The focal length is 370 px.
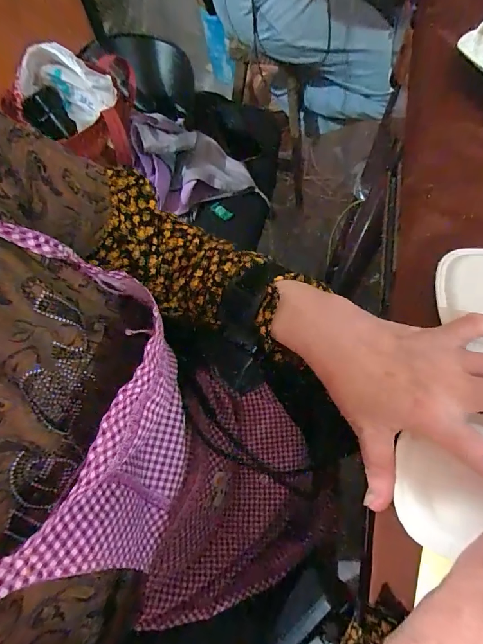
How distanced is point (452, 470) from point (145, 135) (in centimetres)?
66.2

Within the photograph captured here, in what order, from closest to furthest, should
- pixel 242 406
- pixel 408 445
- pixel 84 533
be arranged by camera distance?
pixel 84 533, pixel 408 445, pixel 242 406

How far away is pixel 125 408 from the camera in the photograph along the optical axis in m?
0.223

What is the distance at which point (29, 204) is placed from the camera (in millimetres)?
231

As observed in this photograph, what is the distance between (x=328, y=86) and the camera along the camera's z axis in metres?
0.903

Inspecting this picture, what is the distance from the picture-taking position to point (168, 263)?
33.2cm

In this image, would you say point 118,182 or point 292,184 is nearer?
point 118,182

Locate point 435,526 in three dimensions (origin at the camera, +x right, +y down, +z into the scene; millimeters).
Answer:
(118, 124, 221)

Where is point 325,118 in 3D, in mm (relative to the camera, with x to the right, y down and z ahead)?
(236, -568, 1035)

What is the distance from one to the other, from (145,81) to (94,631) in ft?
3.467

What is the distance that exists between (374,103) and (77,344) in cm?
94.8

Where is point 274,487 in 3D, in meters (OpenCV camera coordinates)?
(0.041, 0.206, 0.453)

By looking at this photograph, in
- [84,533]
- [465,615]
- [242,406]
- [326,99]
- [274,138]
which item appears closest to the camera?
[465,615]

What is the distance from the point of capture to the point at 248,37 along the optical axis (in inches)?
32.76

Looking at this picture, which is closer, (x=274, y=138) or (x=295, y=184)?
(x=274, y=138)

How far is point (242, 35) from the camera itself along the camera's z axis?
33.02 inches

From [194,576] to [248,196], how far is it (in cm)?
63.8

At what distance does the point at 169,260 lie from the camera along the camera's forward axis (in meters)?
0.332

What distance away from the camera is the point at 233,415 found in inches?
18.14

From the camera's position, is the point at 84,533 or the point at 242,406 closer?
the point at 84,533

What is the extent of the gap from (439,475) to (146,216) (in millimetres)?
294

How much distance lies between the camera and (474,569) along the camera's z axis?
0.596ft

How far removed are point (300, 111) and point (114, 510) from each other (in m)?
1.108
